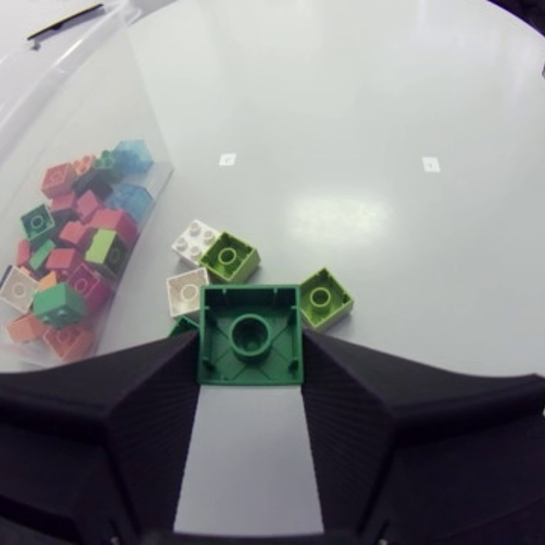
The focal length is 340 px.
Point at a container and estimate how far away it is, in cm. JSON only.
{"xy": [56, 111], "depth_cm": 17.5}
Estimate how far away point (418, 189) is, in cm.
26.5
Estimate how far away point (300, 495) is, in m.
0.171
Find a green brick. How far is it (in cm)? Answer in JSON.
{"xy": [252, 353], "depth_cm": 10.0}
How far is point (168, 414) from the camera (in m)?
0.068
